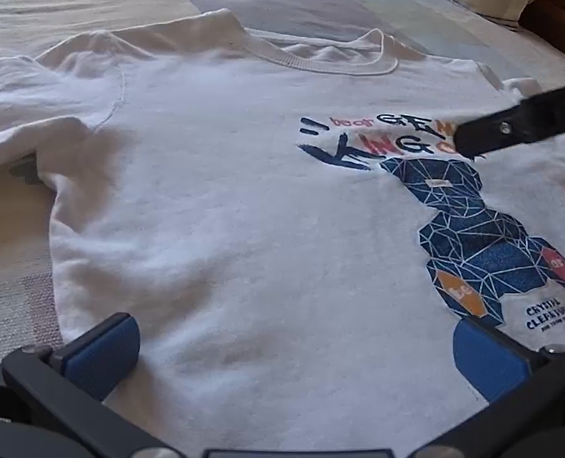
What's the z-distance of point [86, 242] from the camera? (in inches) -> 7.3 inches or so.
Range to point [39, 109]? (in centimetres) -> About 23.5 centimetres.
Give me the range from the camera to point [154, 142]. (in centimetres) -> Somewhere near 24.9 centimetres.
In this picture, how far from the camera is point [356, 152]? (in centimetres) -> The camera is 28.2 centimetres from point [356, 152].
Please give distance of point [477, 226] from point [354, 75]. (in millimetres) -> I'd say 179 millimetres.
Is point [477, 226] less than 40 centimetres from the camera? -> yes
